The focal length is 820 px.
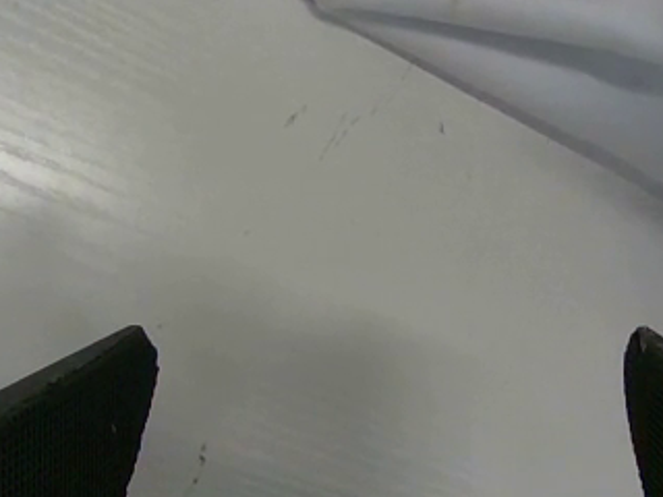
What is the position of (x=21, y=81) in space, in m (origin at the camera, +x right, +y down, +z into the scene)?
(-0.080, -0.043, 0.220)

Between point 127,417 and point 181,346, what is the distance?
3.84 inches

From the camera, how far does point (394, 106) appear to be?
258 mm

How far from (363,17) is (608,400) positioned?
0.161 m

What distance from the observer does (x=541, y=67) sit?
0.251 m

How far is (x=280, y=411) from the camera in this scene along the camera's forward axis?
0.245 m

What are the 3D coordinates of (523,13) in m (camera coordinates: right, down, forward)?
(0.057, -0.070, 0.236)

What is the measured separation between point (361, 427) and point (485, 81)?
0.383ft

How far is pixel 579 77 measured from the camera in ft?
0.827

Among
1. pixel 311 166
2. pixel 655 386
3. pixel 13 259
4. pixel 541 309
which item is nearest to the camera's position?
pixel 655 386

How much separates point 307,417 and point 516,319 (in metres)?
0.080

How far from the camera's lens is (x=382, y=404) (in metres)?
0.257

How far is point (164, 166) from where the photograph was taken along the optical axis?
0.764ft

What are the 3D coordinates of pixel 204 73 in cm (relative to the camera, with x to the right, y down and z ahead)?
(-3.6, -5.0, 23.7)

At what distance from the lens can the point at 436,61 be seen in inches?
10.11

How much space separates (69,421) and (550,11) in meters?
0.182

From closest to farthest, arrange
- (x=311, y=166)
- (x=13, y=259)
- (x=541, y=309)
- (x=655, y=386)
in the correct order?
(x=655, y=386)
(x=13, y=259)
(x=311, y=166)
(x=541, y=309)

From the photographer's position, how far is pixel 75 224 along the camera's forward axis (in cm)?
22.5

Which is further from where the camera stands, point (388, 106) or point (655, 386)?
point (388, 106)

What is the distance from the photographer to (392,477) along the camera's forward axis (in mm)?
258

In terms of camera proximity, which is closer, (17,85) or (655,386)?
(655,386)

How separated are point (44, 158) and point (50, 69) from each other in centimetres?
2.4

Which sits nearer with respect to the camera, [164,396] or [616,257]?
[164,396]
